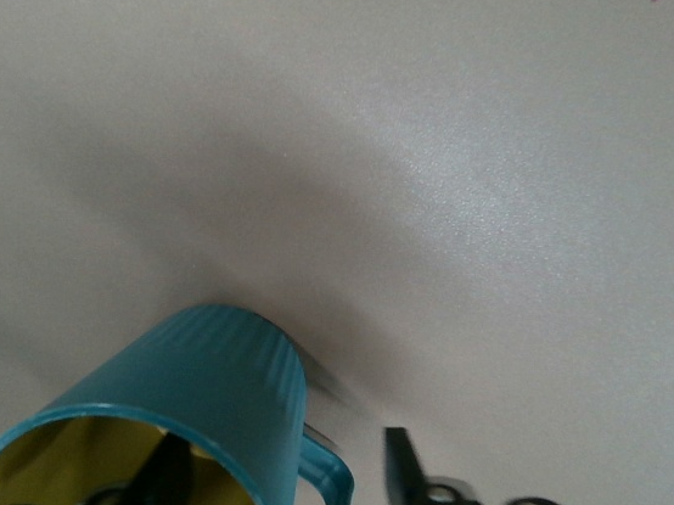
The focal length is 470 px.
the cup at (187, 433) left or right of hand: Left.
the cup at (187, 433) depth: 4 in.
